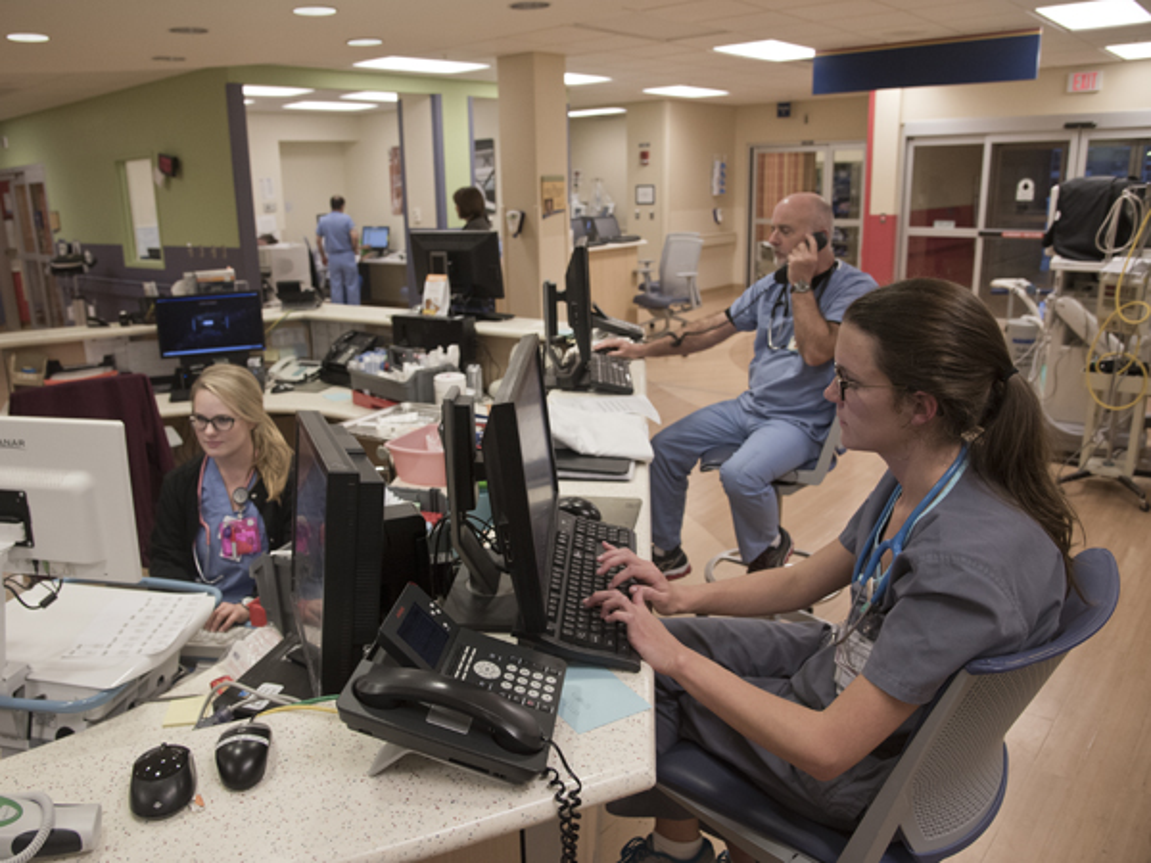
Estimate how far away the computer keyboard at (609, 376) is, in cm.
320.5
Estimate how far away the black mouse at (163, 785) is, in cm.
106.1
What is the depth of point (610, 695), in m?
1.264
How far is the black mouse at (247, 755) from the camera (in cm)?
110.2
